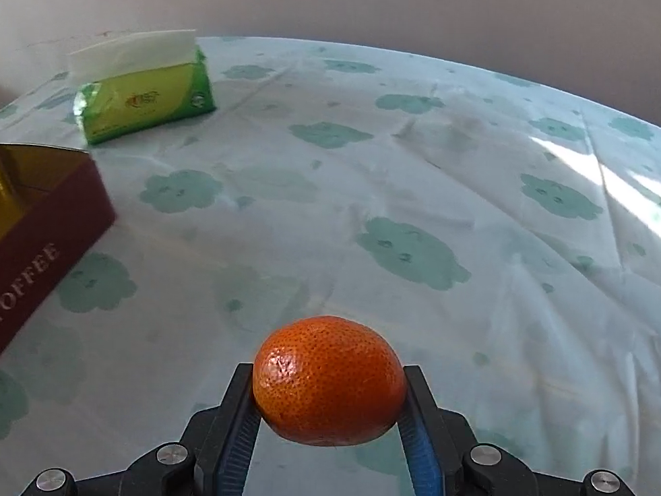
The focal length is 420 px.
Prompt: I'd like to know the width of the orange at (330, 381).
Response: 3.9 cm

